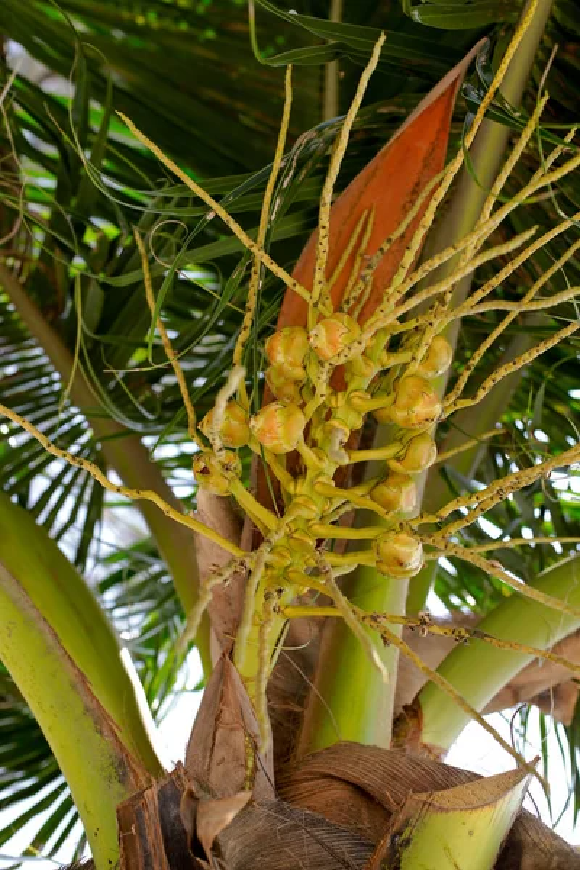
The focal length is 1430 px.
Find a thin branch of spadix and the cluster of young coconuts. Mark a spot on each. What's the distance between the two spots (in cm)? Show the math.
Thin branch of spadix: at (263, 226), depth ≈ 110.1 cm
Cluster of young coconuts: at (340, 424), depth ≈ 108.2 cm
Difference across the image ≈ 16.2 cm
Depth difference = 110.1 - 108.2 = 1.9 cm
Total distance = √(difference across the image² + depth difference²) = √(16.2² + 1.9²) = 16.3 cm
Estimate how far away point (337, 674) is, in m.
1.323
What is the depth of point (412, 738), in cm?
143.4
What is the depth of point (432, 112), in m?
1.307
